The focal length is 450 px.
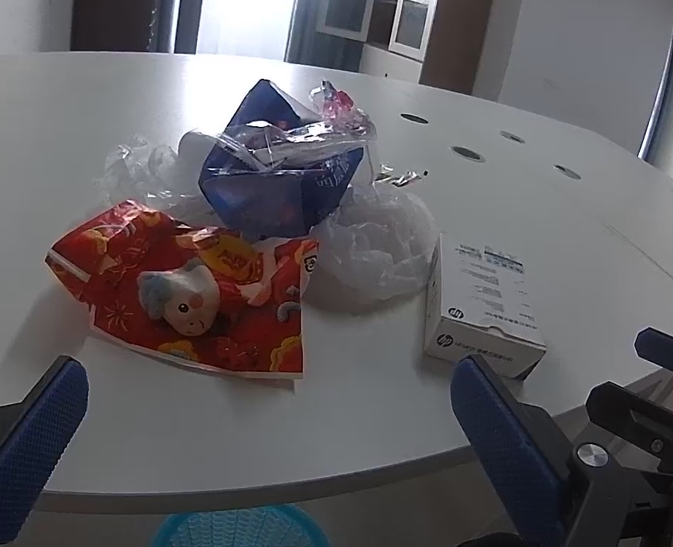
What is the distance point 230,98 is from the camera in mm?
720

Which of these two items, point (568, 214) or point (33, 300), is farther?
point (568, 214)

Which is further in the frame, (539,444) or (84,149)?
(84,149)

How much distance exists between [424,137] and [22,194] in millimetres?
635

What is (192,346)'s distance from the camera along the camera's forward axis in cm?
23.1

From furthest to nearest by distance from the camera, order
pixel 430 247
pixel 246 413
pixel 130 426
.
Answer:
pixel 430 247 > pixel 246 413 > pixel 130 426

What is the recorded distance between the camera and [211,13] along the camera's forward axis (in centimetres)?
297.8

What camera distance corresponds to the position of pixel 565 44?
7.300 feet

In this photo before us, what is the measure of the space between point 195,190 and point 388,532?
0.88 m

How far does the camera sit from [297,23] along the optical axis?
3.04m

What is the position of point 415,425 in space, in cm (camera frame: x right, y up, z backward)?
(4.4, -8.2, -23.2)

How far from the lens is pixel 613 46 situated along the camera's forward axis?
2.30 meters

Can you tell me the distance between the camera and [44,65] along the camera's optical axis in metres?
0.76

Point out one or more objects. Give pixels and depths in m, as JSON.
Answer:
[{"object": "blue torn bag", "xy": [278, 179], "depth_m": 0.281}, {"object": "red printed wrapper", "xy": [182, 296], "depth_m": 0.231}, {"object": "crumpled white plastic bag", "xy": [371, 243], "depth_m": 0.313}, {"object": "white HP box", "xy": [483, 308], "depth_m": 0.283}]

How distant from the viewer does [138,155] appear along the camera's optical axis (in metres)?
0.32

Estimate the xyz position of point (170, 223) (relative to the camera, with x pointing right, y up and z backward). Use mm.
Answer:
(-104, 31, -269)

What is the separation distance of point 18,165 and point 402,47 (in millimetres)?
2657

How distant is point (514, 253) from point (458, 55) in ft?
7.84
